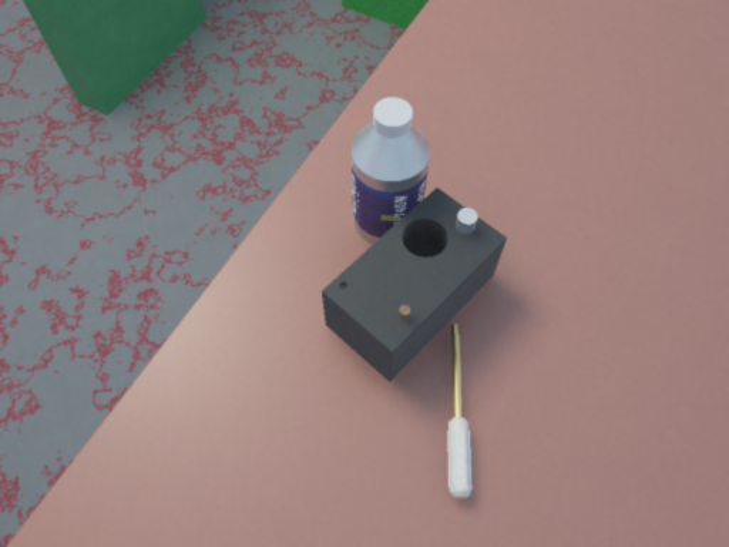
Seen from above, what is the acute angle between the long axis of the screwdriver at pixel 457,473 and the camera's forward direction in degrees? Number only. 3
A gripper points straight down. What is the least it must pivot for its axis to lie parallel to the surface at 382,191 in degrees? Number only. 0
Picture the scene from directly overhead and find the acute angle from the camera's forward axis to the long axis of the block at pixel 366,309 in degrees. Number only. 43
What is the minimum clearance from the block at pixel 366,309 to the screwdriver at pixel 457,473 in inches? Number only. 0.2
